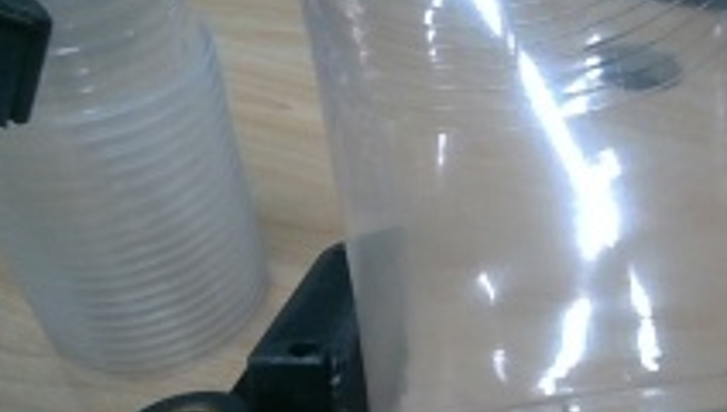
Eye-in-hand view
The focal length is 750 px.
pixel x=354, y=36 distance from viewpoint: 0.082 meters
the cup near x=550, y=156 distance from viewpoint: 0.074 meters
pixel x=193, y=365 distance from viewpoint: 0.242 meters
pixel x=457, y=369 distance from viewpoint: 0.075 meters
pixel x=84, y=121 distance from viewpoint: 0.187 meters
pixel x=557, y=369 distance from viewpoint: 0.071 meters
